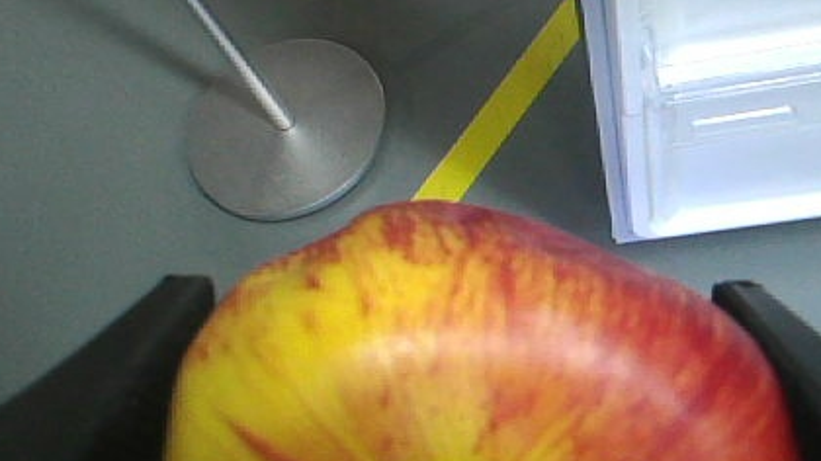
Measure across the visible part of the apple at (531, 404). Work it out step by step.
Physical span ≈ 5.9 cm
Edge pixels: (174, 404), (782, 404)
Apparent span = 782 − 174 = 608 px
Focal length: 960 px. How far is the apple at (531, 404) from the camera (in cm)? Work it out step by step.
Distance from the camera = focal length × physical span ÷ apparent span = 960 × 5.9 ÷ 608 = 9.3 cm
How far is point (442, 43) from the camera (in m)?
1.36
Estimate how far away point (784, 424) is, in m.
0.09
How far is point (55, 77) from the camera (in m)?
1.47
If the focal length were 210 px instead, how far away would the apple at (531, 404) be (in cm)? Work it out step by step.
Distance from the camera = focal length × physical span ÷ apparent span = 210 × 5.9 ÷ 608 = 2.0 cm
